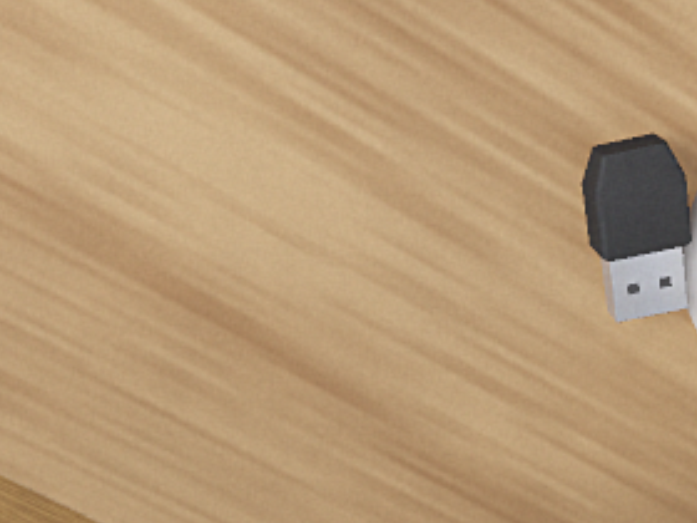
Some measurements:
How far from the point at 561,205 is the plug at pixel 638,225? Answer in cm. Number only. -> 1.3
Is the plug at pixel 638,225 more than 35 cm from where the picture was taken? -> No
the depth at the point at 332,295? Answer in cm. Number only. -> 17.1
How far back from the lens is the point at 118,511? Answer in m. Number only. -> 0.183
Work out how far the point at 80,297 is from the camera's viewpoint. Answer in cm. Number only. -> 16.6
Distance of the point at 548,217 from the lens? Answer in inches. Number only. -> 6.7
